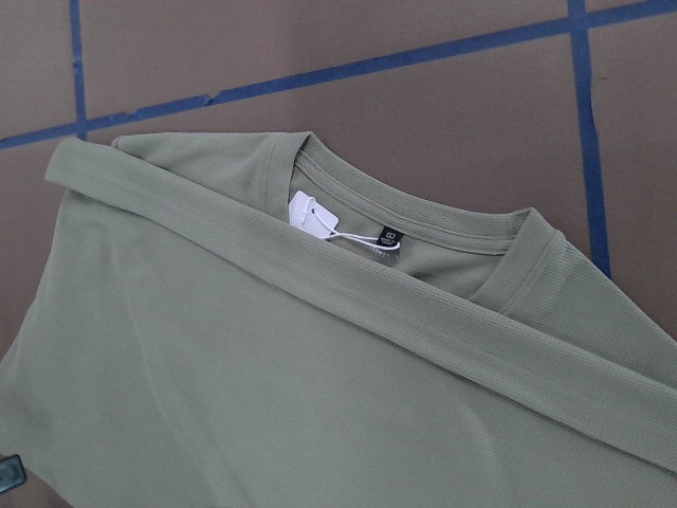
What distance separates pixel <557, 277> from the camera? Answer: 307 millimetres
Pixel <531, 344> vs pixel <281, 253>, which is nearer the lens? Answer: Pixel <531, 344>
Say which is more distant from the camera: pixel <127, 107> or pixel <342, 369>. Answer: Pixel <127, 107>
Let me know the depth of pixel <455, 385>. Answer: 324 millimetres
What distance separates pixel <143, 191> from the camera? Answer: 395 millimetres
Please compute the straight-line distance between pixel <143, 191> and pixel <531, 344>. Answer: 312 millimetres
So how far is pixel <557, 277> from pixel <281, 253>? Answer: 188 millimetres
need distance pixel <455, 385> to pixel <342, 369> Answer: 78 millimetres
